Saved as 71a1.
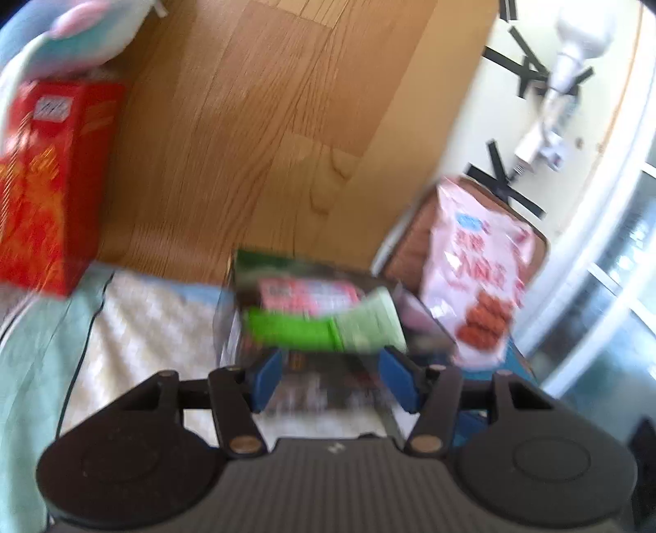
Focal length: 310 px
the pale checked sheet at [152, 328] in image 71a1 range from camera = 9.3 inches.
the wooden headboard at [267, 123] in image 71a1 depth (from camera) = 10.8 inches.
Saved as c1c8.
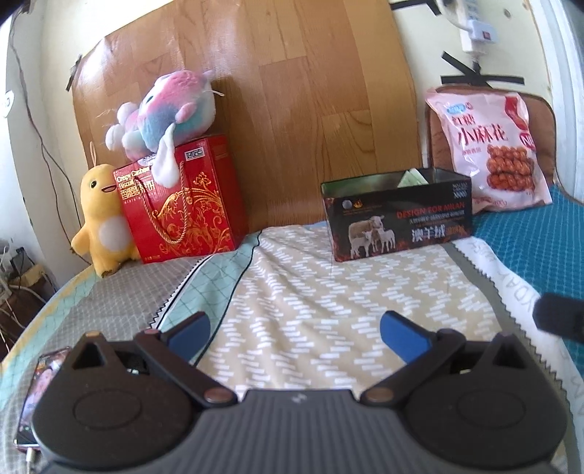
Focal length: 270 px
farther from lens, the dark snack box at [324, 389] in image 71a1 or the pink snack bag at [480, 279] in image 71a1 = The pink snack bag.
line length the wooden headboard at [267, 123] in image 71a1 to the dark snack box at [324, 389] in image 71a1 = 10.0 inches.
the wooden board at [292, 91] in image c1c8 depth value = 16.8 inches.
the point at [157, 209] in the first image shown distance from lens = 11.6 inches.
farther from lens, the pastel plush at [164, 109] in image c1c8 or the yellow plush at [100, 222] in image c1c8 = The yellow plush.
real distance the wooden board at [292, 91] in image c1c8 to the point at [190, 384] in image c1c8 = 19.0 inches.
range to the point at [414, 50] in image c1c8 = 14.7 inches.
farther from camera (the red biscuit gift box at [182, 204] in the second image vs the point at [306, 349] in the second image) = The red biscuit gift box at [182, 204] in the second image.
